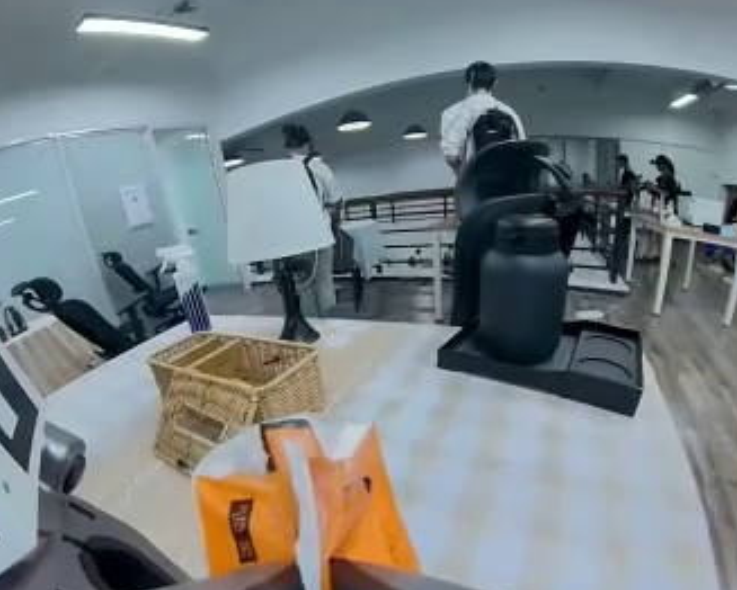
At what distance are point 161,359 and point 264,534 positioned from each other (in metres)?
0.54

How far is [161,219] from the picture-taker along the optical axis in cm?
373.8

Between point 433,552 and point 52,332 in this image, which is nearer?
point 433,552

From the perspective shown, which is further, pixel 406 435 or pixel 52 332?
pixel 52 332

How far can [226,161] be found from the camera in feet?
15.95

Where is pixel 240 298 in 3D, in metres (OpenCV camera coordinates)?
(-1.637, -0.004, 4.252)

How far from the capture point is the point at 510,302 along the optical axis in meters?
0.51

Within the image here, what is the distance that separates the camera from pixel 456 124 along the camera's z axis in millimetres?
1932

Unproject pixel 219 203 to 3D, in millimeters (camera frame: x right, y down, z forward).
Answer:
(-2027, -1351, 4635)

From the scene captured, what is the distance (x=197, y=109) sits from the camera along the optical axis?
4203 millimetres

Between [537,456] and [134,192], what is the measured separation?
14.414 ft

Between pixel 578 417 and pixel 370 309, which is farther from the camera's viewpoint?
pixel 370 309

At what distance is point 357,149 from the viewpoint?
467.7 cm

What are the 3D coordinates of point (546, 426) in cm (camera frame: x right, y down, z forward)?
(22.8, 15.3, 38.3)

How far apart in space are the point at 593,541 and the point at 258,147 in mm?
5794

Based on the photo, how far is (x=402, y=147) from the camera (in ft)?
14.66

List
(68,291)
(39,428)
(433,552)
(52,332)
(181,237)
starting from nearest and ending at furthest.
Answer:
(39,428)
(433,552)
(52,332)
(68,291)
(181,237)

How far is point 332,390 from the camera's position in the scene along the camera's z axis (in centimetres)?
51.5

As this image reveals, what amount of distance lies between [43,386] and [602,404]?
289.6 centimetres

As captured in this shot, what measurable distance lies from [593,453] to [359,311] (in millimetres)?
2951

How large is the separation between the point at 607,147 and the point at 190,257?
534.8 cm

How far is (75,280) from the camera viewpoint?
2765mm

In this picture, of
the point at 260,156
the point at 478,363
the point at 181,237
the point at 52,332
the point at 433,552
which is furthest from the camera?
the point at 260,156
